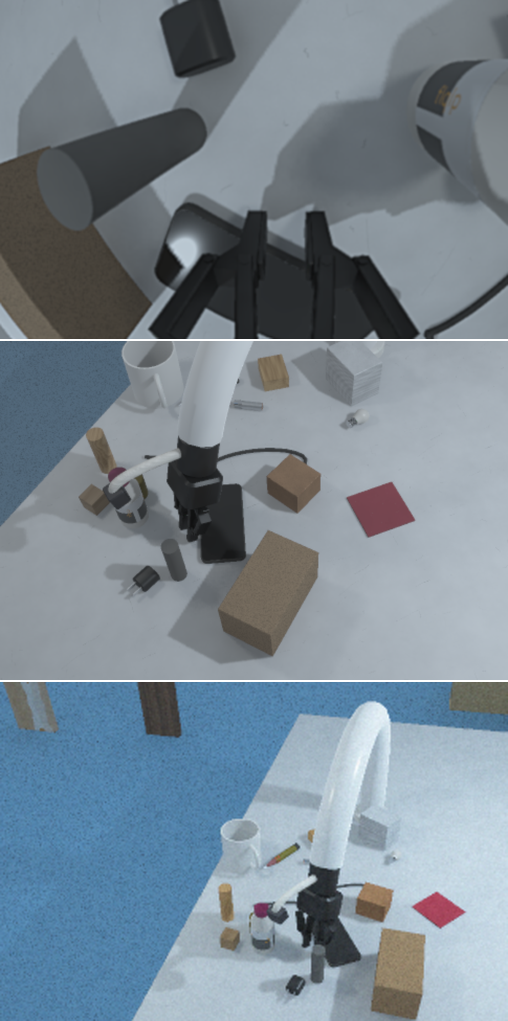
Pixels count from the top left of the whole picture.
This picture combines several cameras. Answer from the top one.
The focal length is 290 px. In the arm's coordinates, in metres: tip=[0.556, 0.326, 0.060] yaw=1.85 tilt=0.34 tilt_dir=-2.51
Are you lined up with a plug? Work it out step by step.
Plug: pixel (195, 32)
Where the gripper would land: (287, 216)
Gap right in the image ≈ -0.036 m
Gap up in the image ≈ 0.089 m
Image right, in the arm's axes = (cos(yaw), sin(yaw)) = (cos(1.85), sin(1.85)) = (-0.276, 0.961)
Image up, in the arm's axes = (-sin(yaw), cos(yaw)) = (-0.961, -0.276)
Move = gap right · image right + gap up · image up = -0.036 · (-0.276, 0.961) + 0.089 · (-0.961, -0.276) = (-0.076, -0.059) m
Target = tip + move = (0.556, 0.326) + (-0.076, -0.059) = (0.480, 0.267) m
Distance to move = √((-0.076)² + (-0.059)²) = 0.096 m
Lined up (within 0.02 m)? 0.096 ≥ 0.02, so no
